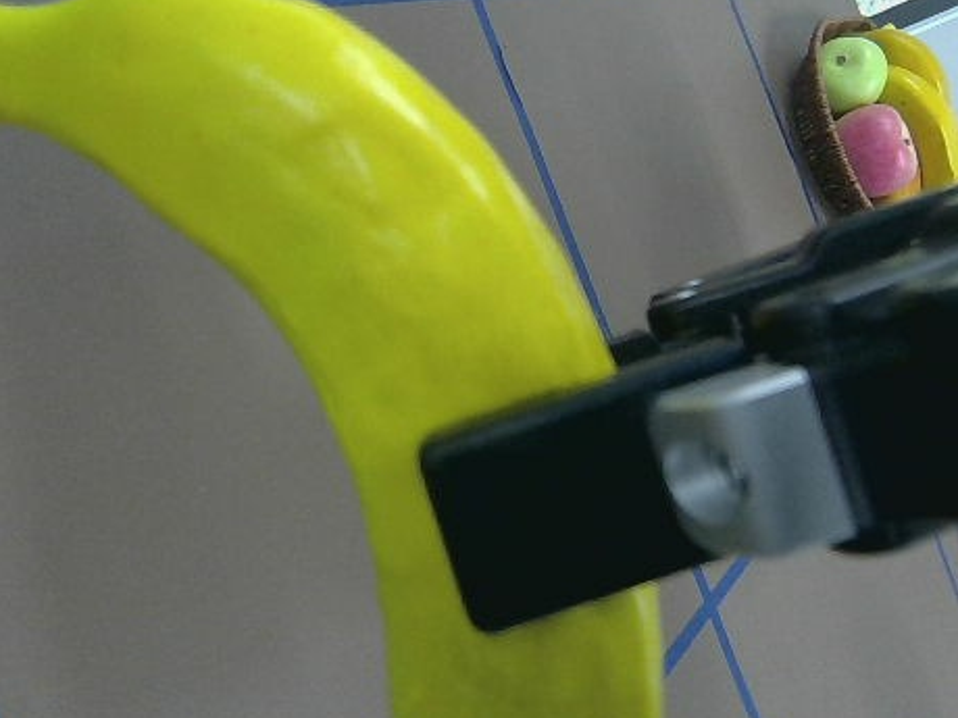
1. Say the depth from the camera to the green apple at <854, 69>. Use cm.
89.5 centimeters.
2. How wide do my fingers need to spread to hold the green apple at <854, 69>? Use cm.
6.5 centimeters.
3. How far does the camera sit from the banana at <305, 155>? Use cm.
11.0 centimeters.
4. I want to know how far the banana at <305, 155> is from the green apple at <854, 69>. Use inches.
35.6 inches.
